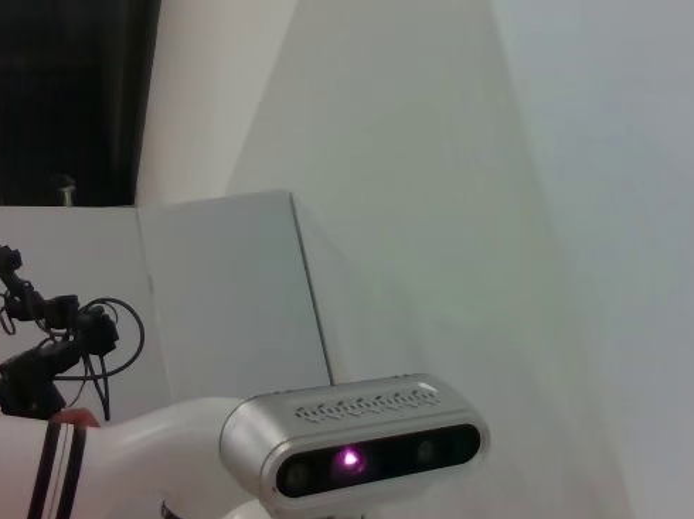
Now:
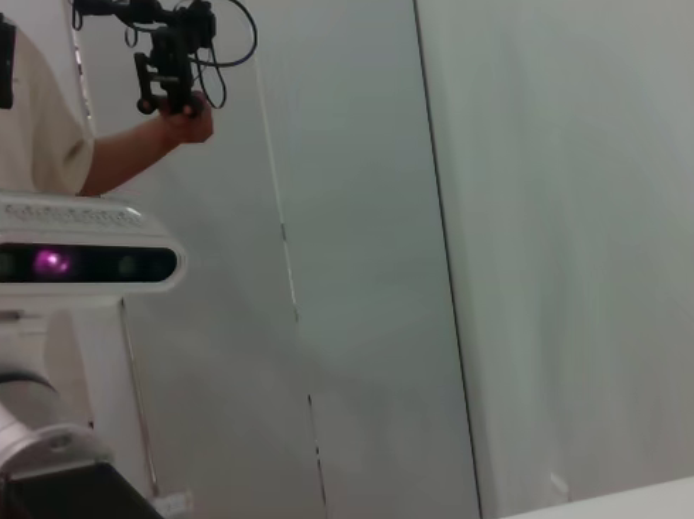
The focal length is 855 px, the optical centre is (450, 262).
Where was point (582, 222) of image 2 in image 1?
[495, 499]
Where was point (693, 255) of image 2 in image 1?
[595, 515]
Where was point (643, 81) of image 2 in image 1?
[526, 365]
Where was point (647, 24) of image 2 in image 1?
[521, 319]
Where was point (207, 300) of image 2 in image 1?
out of view
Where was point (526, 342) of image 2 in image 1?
out of view
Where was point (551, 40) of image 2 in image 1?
[444, 338]
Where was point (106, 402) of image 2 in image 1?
out of view
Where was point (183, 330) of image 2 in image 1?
out of view
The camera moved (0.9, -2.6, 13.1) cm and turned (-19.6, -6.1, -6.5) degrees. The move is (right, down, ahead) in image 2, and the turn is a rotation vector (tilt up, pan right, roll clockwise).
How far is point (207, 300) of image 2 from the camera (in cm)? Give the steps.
Same point in image 1: out of view, so can't triangulate
Depth by eye ≈ 187.6 cm
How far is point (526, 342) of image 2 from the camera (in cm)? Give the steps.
Same point in image 1: out of view, so can't triangulate
Depth by eye ≈ 153.8 cm
